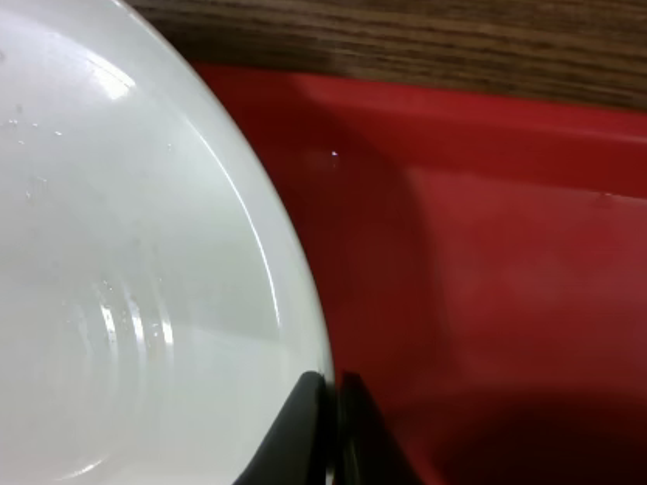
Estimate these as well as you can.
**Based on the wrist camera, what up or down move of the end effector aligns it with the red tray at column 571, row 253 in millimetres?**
up: 19 millimeters

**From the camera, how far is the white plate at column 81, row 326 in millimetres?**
~119 millimeters

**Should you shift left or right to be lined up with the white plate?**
left

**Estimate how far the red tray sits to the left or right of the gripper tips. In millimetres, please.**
right: 51 millimeters

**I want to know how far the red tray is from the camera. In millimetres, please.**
~105 millimeters

